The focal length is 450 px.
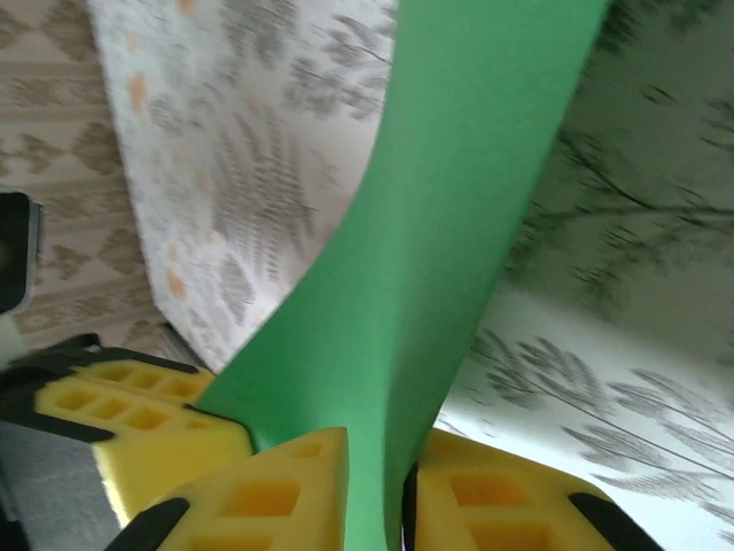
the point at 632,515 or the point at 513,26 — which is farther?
the point at 632,515

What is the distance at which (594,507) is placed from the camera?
0.060m

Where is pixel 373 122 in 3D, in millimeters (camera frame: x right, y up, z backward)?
(1, 55, -160)

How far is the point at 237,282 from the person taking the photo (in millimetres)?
325

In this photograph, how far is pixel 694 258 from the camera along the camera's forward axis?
0.293 ft

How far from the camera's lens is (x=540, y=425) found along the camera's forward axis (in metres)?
0.131

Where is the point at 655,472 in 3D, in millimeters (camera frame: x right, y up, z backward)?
(69, -47, -107)

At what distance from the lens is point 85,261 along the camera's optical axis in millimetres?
612

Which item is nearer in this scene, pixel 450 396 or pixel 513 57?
pixel 513 57

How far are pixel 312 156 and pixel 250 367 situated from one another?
102 millimetres

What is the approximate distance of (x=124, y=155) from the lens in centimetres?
57.4

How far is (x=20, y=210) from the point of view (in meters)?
0.143

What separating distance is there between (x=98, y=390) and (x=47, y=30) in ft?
1.992

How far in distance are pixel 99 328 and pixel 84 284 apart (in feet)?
0.227

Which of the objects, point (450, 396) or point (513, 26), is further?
point (450, 396)

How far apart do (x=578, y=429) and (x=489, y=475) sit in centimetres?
6.4

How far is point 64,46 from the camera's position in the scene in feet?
1.811
